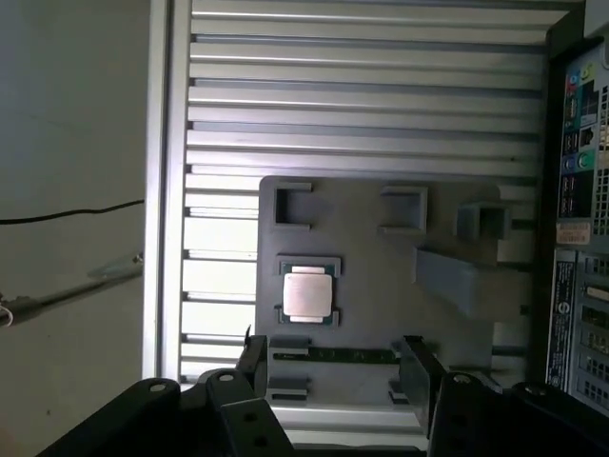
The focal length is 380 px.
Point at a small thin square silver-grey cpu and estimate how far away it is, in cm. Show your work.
Location: (307, 290)
Edge pixels: (306, 321), (308, 273)
Size in pixels = sqrt((308 - 306)^2 + (321 - 273)^2) = 48 px
Physical size ≈ 4.3 cm
Depth = focal length * physical size / size in pixels = 380 * 4.3 / 48 = 34.0 cm
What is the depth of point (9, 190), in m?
1.205
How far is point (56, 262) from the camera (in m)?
1.206
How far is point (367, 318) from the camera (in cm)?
34.2
